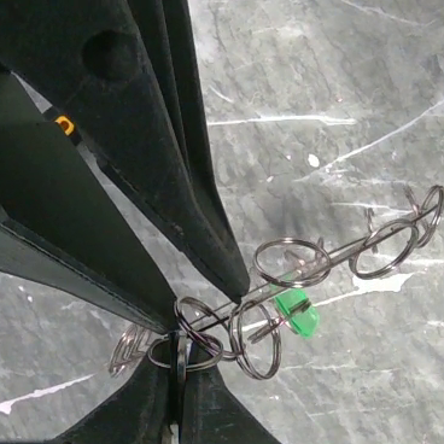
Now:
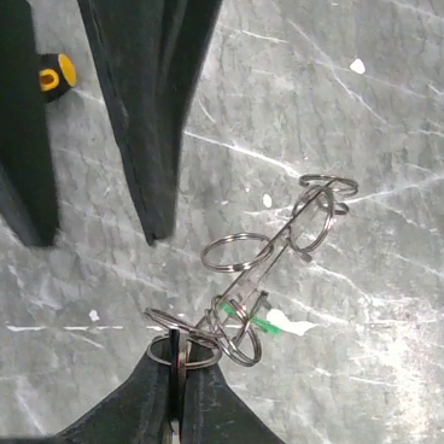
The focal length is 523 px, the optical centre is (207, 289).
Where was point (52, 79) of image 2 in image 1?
[68, 125]
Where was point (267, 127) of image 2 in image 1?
[287, 84]
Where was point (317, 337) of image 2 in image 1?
[418, 287]
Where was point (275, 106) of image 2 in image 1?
[289, 59]
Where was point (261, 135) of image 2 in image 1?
[284, 95]
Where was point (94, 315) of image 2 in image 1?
hidden
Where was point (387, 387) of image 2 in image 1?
out of view
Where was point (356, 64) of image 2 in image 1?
out of view
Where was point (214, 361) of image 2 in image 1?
on the gripper
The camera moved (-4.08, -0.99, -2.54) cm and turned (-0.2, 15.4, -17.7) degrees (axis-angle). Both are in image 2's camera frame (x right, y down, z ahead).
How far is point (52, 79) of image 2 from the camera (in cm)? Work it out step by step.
Match in image 1: (68, 125)
Lens distortion: small
Without the rotation = (68, 125) rotated by (0.2, -15.4, 17.7) degrees = (-30, 45)
Disparity in x = -30 - 52 = -82 px
Pixels from centre = -30 - 207 = -237 px
Depth = (focal length * move right - pixels from centre * move ahead) / disparity = (523 * (-4.08) - (-237) * (-2.54)) / (-82) = (-2133.84 - 601.98) / (-82) = -2735.82 / (-82) = 33.4 cm
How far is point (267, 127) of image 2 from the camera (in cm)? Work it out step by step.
Match in image 1: (287, 84)
Lens distortion: small
Without the rotation = (287, 84) rotated by (0.2, -15.4, 17.7) degrees = (206, 98)
Disparity in x = 206 - 267 = -61 px
Pixels from centre = 206 - 207 = -1 px
Depth = (focal length * move right - pixels from centre * move ahead) / disparity = (523 * (-4.08) - (-1) * (-2.54)) / (-61) = (-2133.84 - 2.54) / (-61) = -2136.38 / (-61) = 35.0 cm
